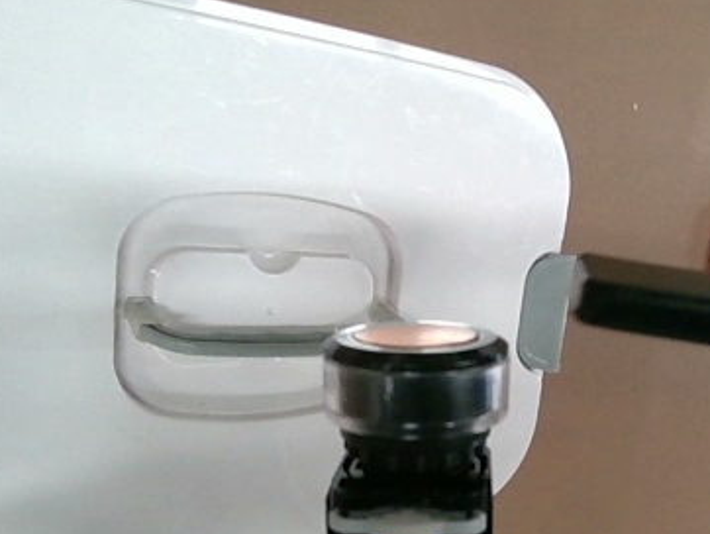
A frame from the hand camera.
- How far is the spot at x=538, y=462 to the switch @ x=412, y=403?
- approximately 21.8in
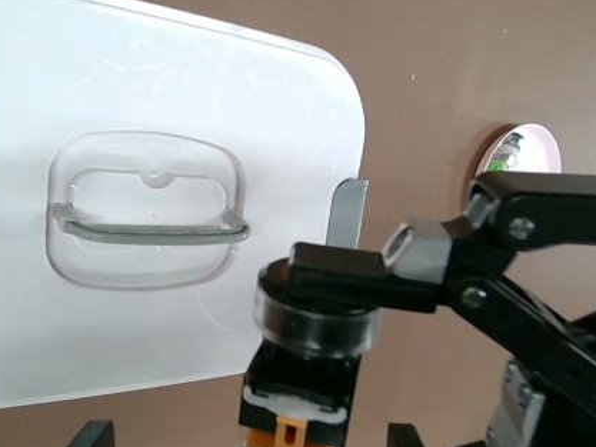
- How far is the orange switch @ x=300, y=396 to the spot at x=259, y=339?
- approximately 10.7in
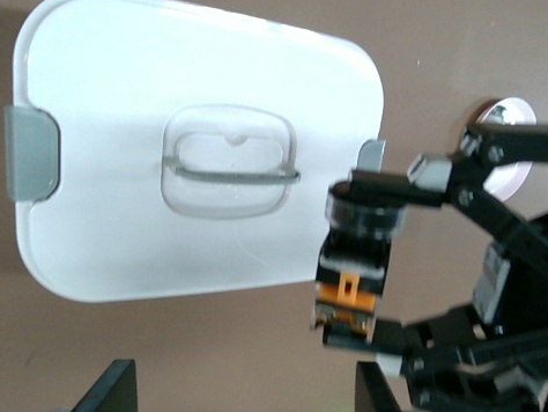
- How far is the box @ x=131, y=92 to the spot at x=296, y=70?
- approximately 5.9in
